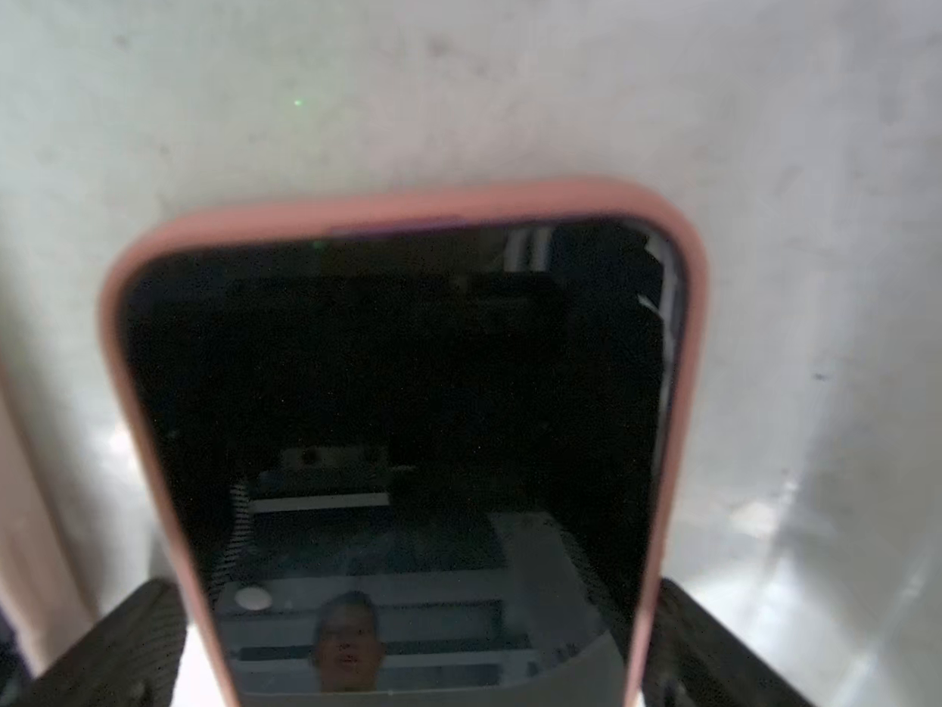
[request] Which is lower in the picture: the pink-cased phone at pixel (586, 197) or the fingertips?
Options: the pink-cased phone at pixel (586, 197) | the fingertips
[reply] the fingertips
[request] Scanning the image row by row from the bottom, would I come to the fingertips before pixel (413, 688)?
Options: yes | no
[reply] no
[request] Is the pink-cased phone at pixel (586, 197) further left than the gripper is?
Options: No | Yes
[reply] No
